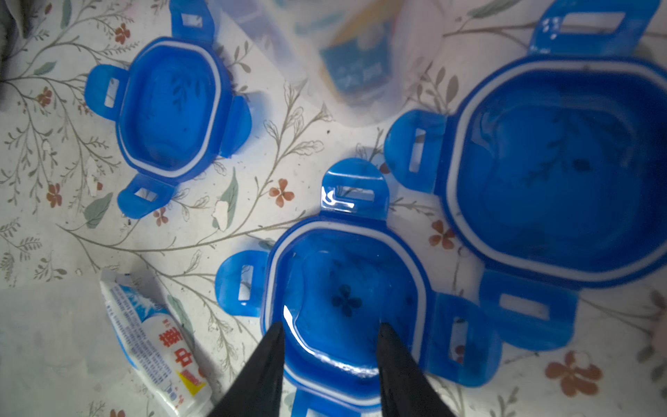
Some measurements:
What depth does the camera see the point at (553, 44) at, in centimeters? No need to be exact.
9 centimeters
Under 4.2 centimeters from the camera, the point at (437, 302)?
no
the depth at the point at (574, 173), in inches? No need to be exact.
4 inches
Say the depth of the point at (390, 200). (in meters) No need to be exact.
0.11 meters
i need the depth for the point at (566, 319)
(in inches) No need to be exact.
4 inches
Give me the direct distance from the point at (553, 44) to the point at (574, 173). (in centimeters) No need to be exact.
5 centimeters
